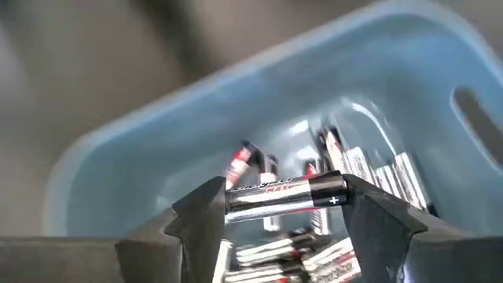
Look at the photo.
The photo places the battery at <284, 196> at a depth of 96 millimeters.
